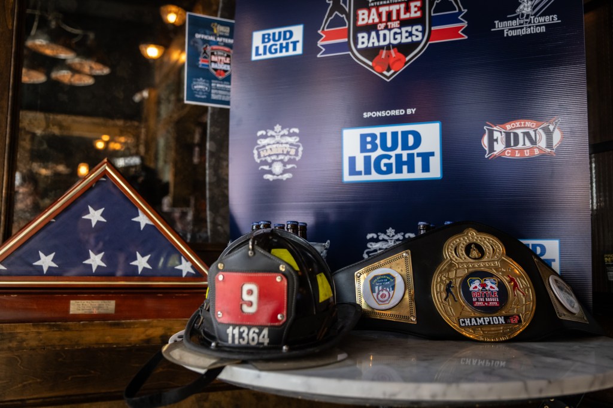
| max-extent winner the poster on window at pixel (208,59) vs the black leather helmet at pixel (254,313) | The black leather helmet |
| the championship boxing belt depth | 110.3 cm |
